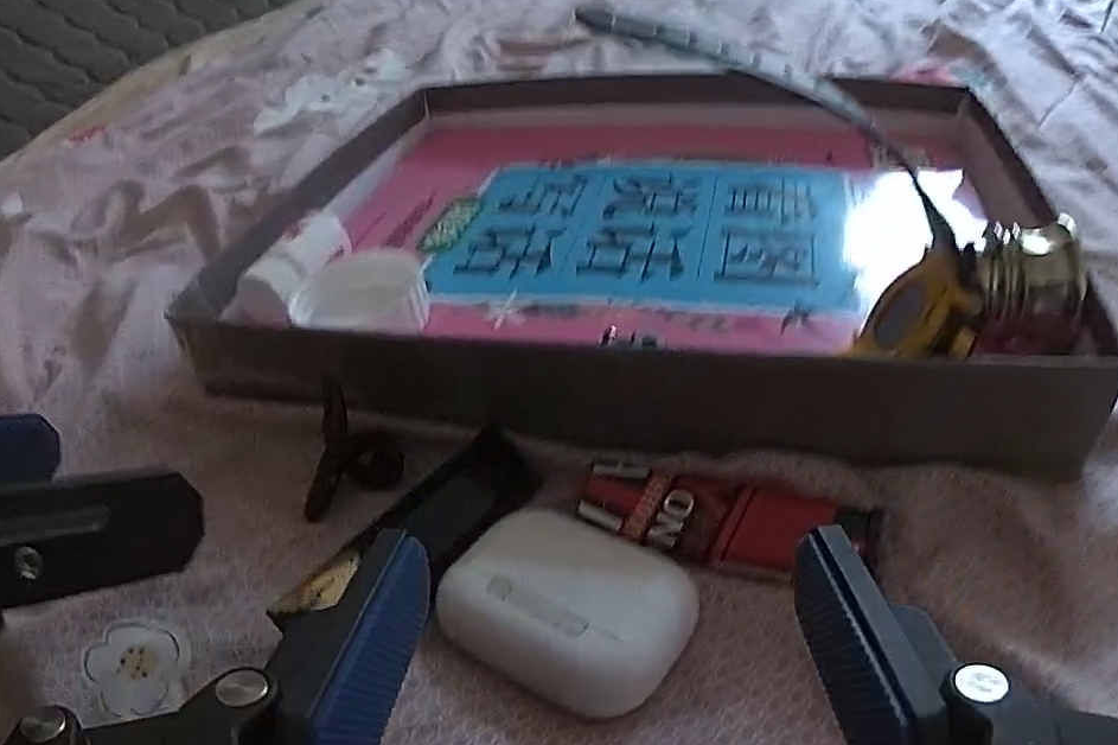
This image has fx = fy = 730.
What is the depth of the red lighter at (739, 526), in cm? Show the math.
True size: about 7.9 cm
Edge pixels: (573, 503), (876, 546)
Size in pixels = sqrt((876 - 573)^2 + (546 - 503)^2) = 306 px
Depth = focal length * true size / size in pixels = 730 * 7.9 / 306 = 18.8 cm
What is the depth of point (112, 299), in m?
0.29
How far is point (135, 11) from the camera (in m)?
0.68
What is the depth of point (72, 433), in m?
0.22
